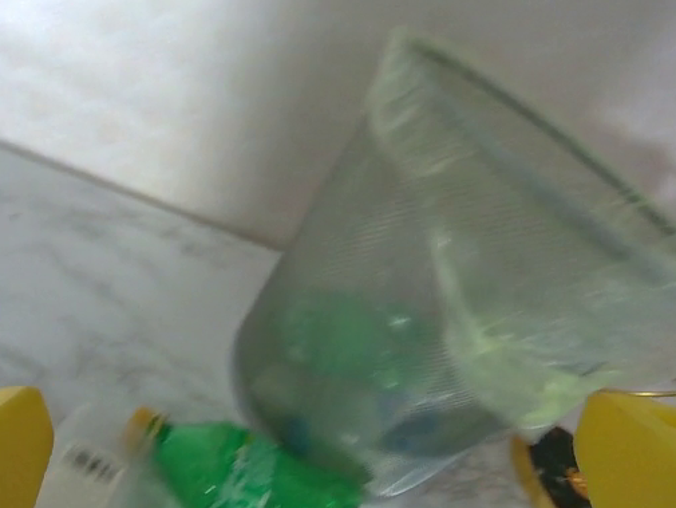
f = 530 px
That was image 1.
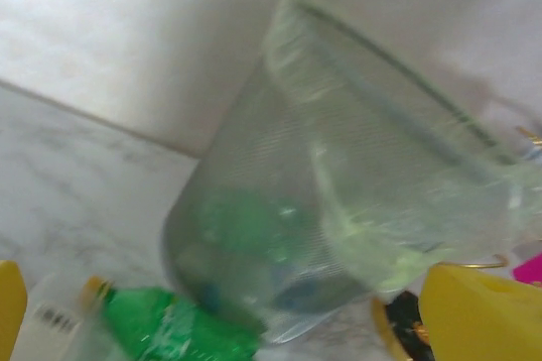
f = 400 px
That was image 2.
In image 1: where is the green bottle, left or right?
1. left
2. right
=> 1.
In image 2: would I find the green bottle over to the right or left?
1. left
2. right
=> 1.
